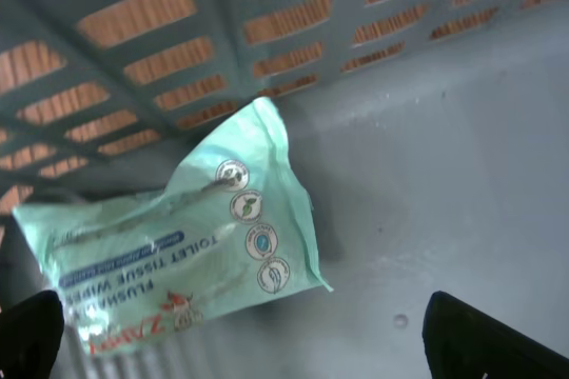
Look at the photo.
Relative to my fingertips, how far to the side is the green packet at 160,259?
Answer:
Left 3.0 centimeters
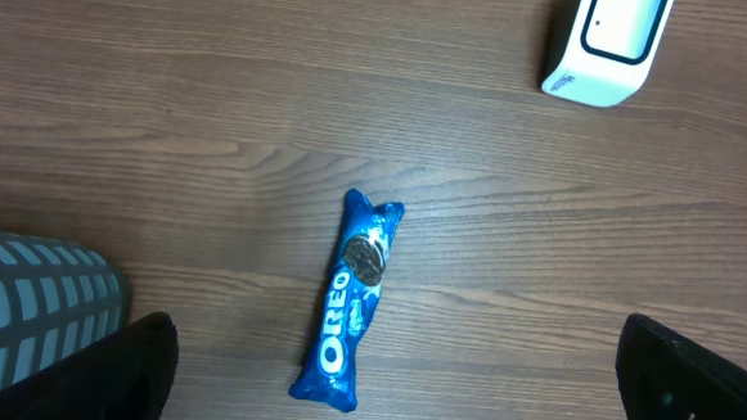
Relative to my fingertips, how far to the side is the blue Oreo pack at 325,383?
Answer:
Left 5.6 centimeters
